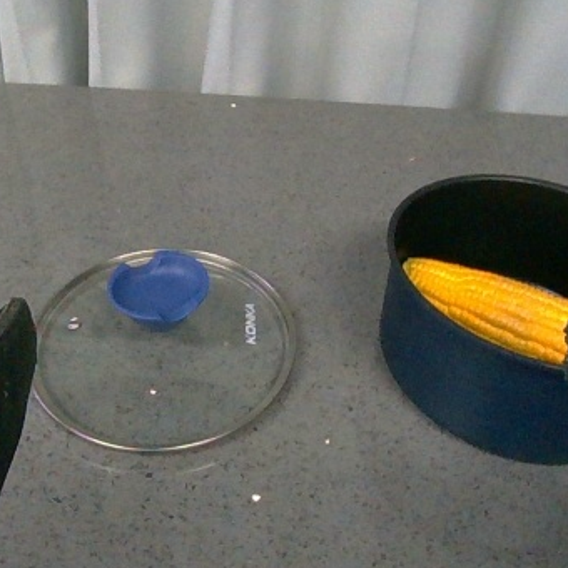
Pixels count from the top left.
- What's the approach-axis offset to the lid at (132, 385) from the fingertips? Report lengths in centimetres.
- 20.4 centimetres
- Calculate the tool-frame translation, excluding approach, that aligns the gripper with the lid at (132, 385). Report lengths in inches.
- left 2.7 inches, then down 9.0 inches
